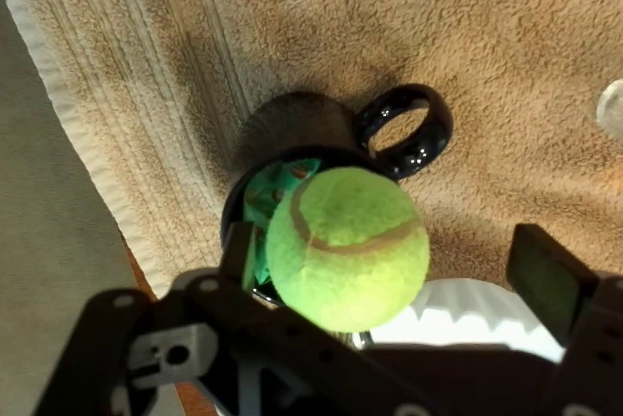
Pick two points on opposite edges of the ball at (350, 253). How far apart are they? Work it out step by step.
True span: about 5.9 cm
Endpoints: (294, 189), (401, 310)
Span in pixels = sqrt((401 - 294)^2 + (310 - 189)^2) = 162 px
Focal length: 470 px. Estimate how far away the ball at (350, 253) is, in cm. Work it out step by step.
Distance from the camera = focal length * true span / span in pixels = 470 * 5.9 / 162 = 17.1 cm
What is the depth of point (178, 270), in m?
0.316
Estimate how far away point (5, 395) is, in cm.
142.3
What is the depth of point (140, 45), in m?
0.258
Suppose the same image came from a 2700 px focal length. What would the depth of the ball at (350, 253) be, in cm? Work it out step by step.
Distance from the camera = focal length * true span / span in pixels = 2700 * 5.9 / 162 = 98.3 cm
